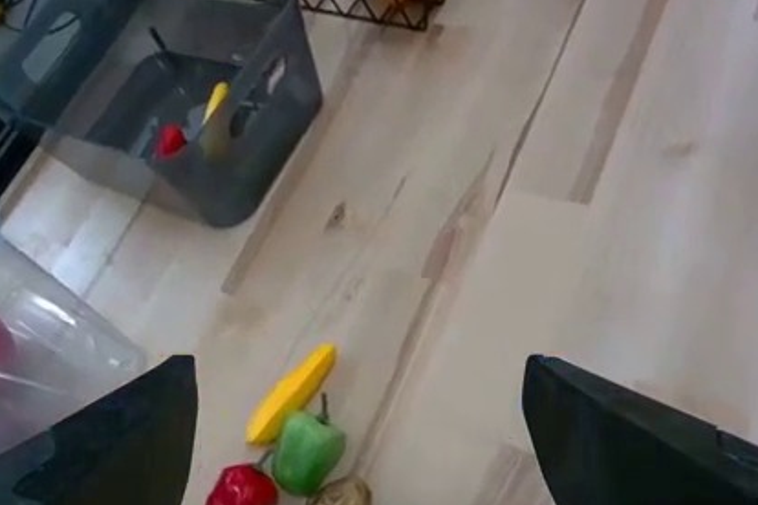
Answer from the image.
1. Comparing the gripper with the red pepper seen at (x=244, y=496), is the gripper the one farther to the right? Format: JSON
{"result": true}
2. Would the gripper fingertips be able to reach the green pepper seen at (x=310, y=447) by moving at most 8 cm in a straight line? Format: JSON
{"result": false}
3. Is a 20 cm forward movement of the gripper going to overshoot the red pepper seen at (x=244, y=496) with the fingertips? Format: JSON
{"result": true}
